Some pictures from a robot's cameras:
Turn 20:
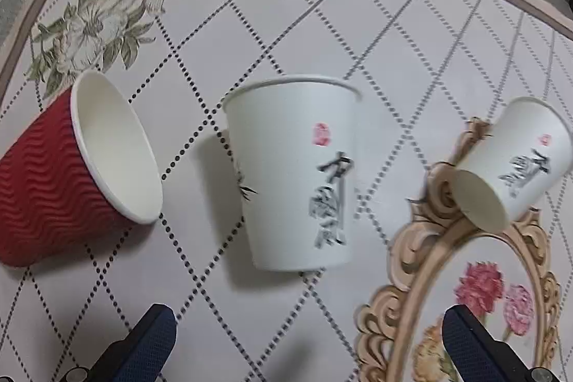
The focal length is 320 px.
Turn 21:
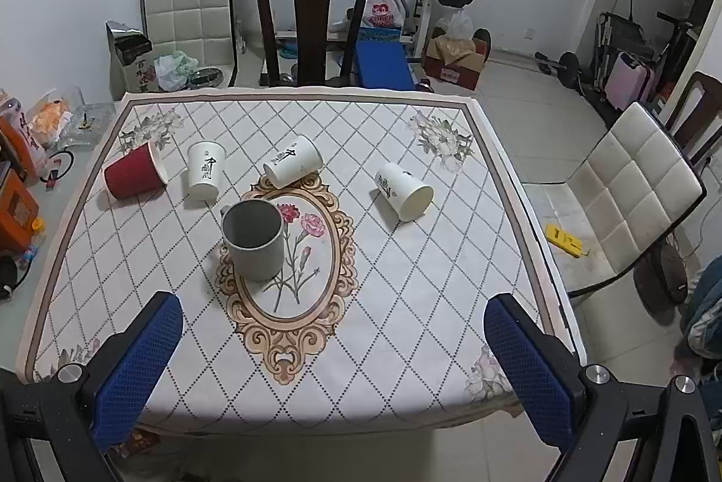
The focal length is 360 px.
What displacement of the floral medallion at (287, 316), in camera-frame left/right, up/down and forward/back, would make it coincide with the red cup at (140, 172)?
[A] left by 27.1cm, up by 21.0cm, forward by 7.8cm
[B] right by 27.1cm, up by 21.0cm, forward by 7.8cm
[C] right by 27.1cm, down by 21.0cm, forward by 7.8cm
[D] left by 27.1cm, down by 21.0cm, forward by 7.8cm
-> A
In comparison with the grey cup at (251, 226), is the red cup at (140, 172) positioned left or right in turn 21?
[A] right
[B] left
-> B
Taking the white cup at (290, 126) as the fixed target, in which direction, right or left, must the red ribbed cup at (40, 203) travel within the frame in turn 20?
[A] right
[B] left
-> A
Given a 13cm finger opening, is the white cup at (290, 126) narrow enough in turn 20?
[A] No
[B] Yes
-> B
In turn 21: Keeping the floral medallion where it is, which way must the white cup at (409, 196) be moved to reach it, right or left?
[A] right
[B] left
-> B
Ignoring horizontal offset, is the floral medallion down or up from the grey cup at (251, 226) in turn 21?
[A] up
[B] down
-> B
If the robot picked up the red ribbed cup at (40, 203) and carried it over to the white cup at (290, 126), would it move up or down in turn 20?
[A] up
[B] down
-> A
